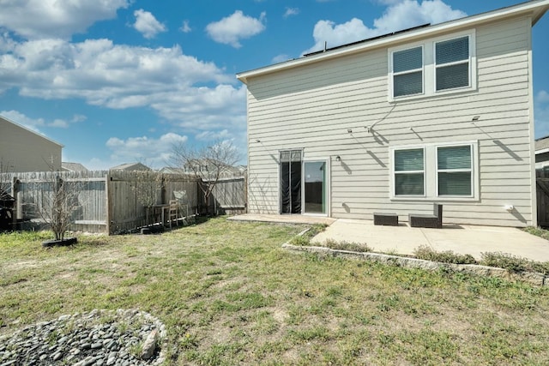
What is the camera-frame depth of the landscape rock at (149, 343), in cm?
212.9
